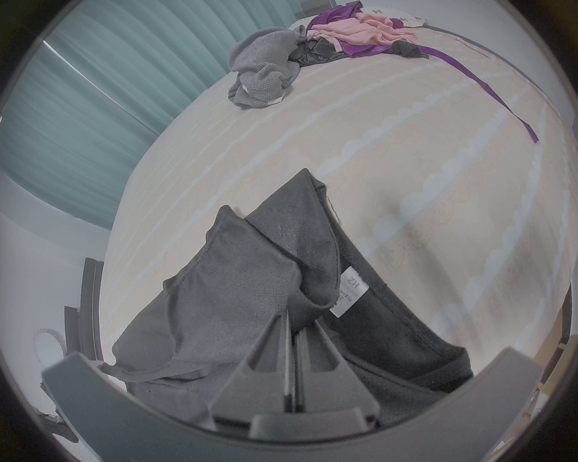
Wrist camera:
Between the surface at (174, 289) and the surface at (222, 320), the object deeper in the scene is the surface at (174, 289).
The surface at (178, 333) sits 13.1 cm from the camera.
Relative to the camera, the surface at (196, 168) sits at a depth of 25.2 cm.
From the look of it, the surface at (198, 348) is 11.4 cm from the camera.
